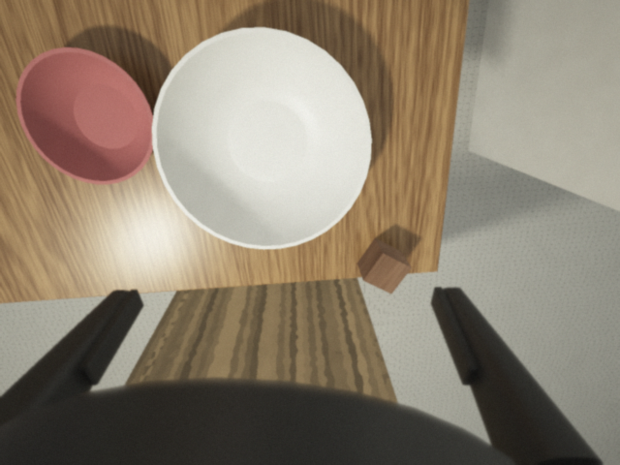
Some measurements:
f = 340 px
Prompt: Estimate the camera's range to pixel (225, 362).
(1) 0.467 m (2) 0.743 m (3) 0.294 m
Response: 2

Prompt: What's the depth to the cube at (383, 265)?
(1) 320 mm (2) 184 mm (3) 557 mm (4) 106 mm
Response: 1

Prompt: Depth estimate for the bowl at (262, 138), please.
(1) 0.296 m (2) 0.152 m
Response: 1

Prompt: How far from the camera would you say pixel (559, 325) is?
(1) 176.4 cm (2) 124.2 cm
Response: 2

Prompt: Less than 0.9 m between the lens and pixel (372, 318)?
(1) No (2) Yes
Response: 1

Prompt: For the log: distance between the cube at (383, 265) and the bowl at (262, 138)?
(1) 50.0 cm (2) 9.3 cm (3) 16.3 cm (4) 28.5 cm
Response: 3

